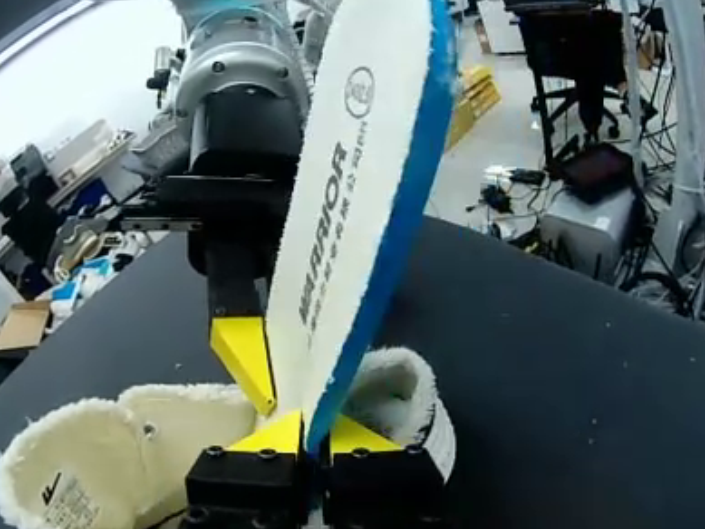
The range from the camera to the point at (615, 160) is 0.923 m.
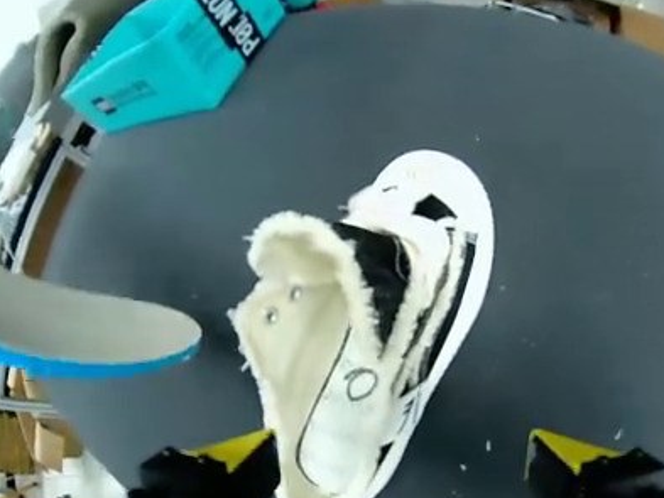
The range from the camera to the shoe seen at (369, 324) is 0.128 m.
